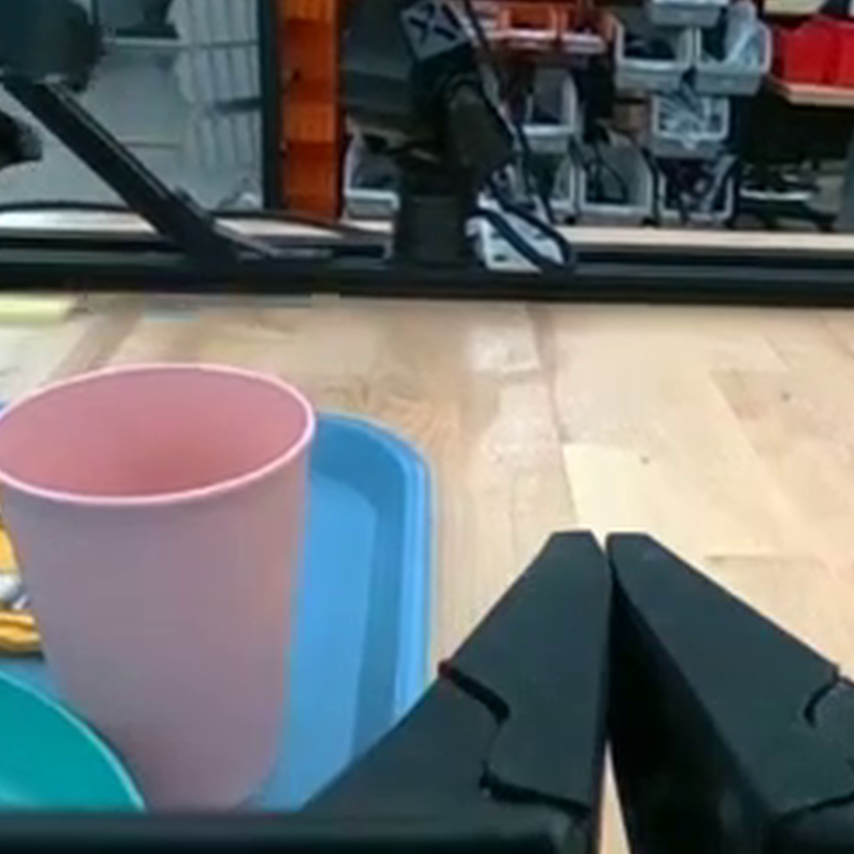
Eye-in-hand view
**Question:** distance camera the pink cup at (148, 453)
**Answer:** about 30.7 cm

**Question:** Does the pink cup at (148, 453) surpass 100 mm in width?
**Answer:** no

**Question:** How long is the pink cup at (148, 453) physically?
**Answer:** about 9.9 cm

